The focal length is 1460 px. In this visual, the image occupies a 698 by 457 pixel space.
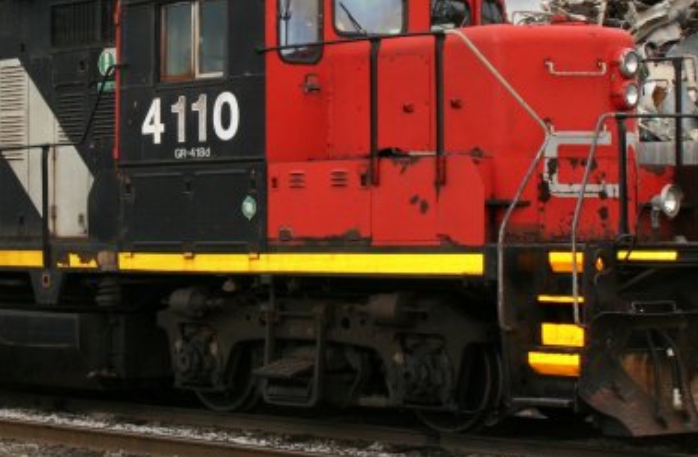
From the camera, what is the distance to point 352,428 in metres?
10.8

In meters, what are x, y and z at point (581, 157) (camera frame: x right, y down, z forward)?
(1.59, -0.49, 10.17)

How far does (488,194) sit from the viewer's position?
9980 millimetres

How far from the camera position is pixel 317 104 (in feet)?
35.0

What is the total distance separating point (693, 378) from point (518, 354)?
1.12 m

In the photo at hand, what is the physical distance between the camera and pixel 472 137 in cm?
1005

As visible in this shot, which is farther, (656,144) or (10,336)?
(656,144)

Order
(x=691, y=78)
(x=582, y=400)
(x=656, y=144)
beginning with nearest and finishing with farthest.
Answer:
(x=582, y=400) → (x=691, y=78) → (x=656, y=144)

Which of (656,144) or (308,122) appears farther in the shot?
(656,144)

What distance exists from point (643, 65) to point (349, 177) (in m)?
2.30

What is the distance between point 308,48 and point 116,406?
12.7 ft

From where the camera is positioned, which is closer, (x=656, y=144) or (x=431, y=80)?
(x=431, y=80)

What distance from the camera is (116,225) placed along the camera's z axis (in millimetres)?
11649

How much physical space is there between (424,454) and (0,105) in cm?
531

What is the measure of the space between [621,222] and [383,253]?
5.32 ft

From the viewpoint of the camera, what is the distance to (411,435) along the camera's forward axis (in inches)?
414

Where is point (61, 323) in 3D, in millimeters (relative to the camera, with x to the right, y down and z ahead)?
(-2390, 791, 12100)

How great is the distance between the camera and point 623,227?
9378mm

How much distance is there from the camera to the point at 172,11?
11.1m

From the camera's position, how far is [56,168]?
12371mm

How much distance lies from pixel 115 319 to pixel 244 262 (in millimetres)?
1845

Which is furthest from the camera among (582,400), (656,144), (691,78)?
(656,144)

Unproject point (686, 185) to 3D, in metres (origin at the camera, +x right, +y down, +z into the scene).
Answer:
(2.34, -0.31, 10.35)
